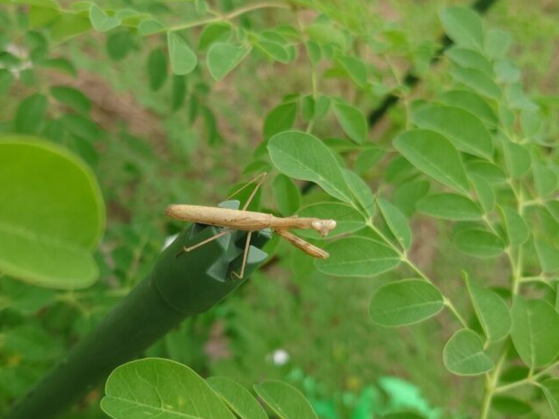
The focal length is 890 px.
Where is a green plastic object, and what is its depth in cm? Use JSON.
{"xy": [124, 333], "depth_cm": 21.7}
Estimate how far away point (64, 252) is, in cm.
13.1
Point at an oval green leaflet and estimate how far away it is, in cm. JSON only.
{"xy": [166, 401], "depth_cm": 20.1}
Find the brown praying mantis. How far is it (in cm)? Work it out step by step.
Position in the image: (252, 224)
Endpoints: (166, 212), (332, 229)
Apparent size = √((332 - 166)² + (229 - 212)²) = 167 px
Physical size ≈ 4.3 cm
Depth = focal length · physical size / apparent size = 890 · 4.3 / 167 = 22.9 cm
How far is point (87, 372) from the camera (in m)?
0.23
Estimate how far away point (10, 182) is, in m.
0.13
